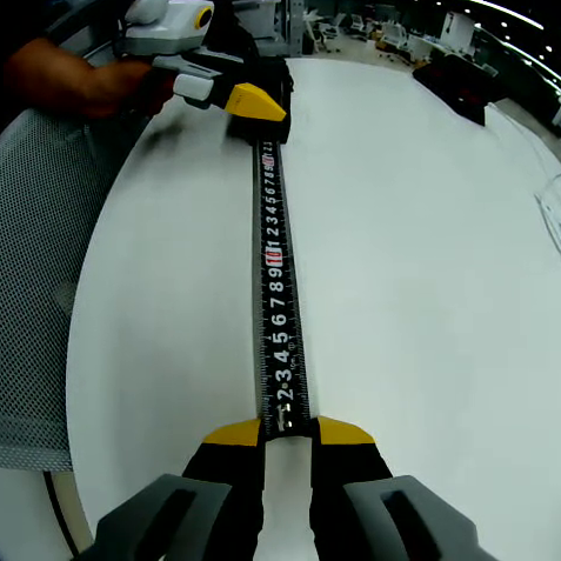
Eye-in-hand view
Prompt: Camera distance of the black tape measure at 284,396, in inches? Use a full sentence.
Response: From the lens, the black tape measure at 284,396 is about 4.3 inches away.

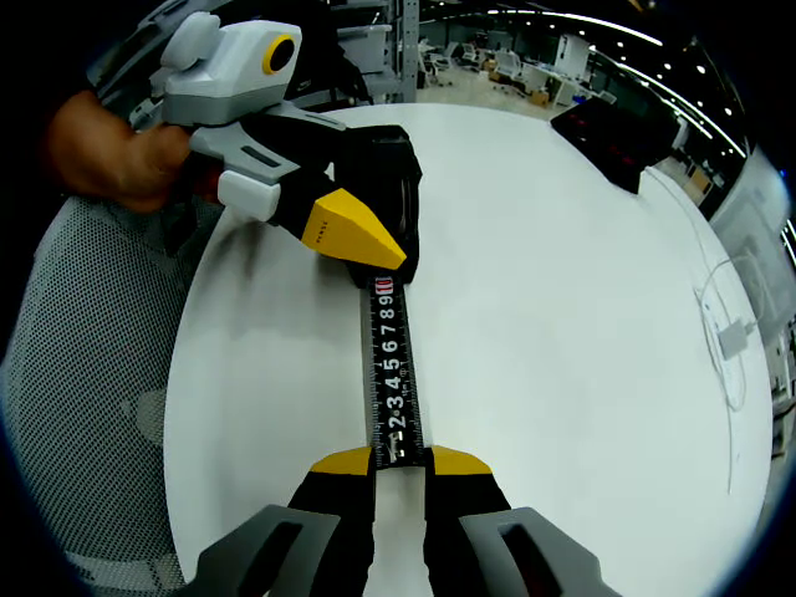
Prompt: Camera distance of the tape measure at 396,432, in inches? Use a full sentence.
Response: From the lens, the tape measure at 396,432 is about 4.4 inches away.

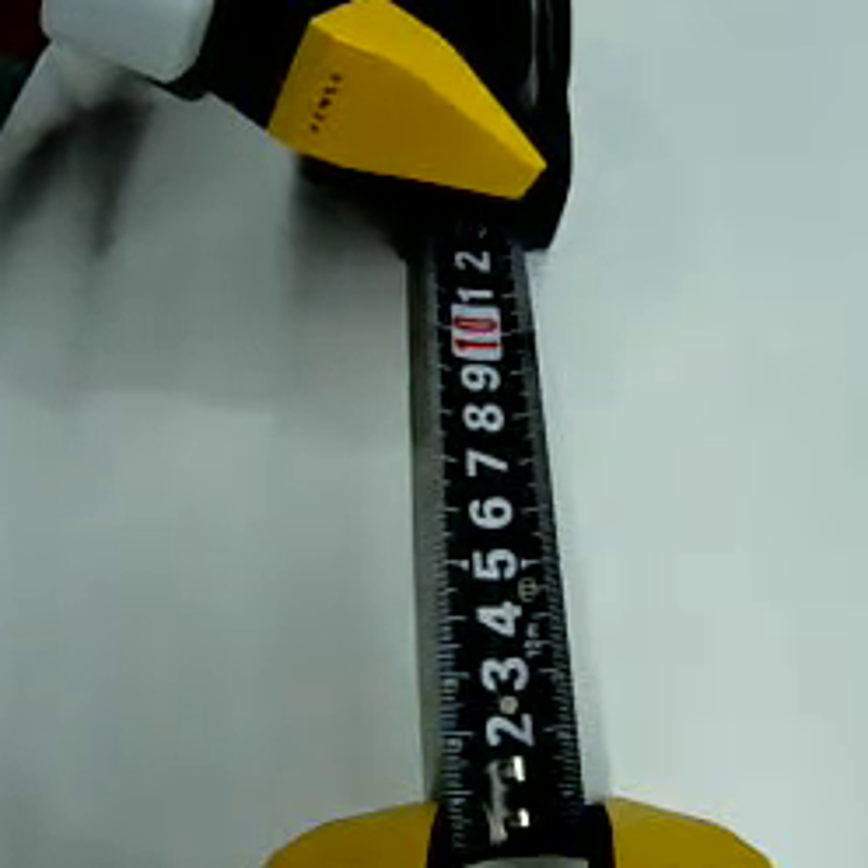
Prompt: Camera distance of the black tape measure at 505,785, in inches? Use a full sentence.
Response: From the lens, the black tape measure at 505,785 is about 4.3 inches away.

